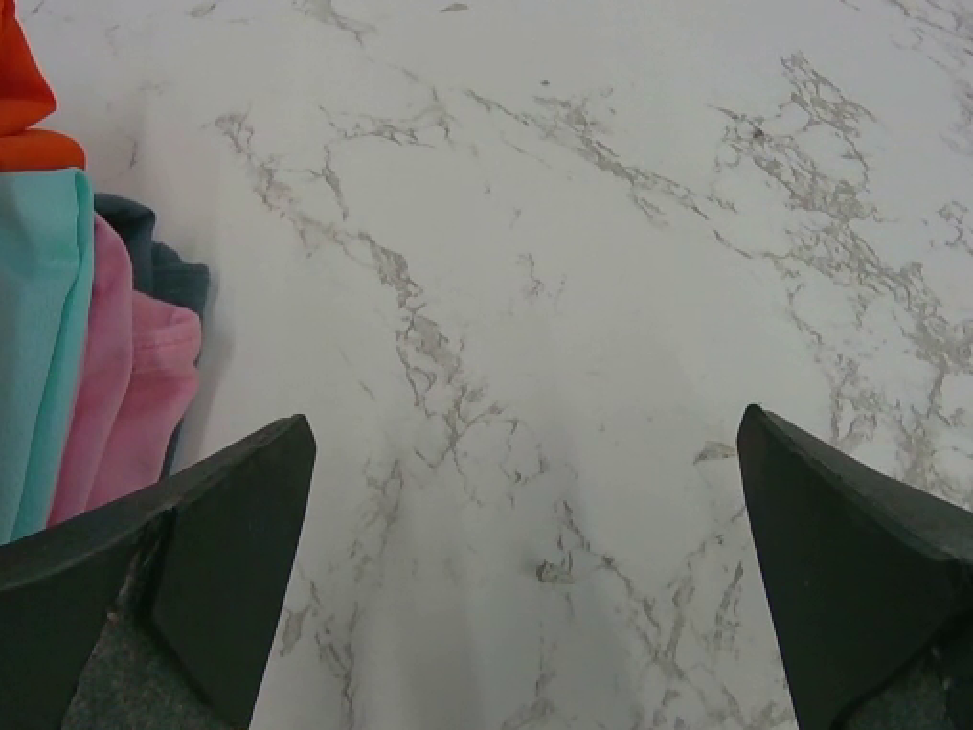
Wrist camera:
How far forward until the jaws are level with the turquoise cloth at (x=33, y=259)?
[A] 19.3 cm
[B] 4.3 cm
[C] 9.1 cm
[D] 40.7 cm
B
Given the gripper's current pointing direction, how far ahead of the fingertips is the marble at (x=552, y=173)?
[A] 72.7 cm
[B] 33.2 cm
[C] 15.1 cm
C
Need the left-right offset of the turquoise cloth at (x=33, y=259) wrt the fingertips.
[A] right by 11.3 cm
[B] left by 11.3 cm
B
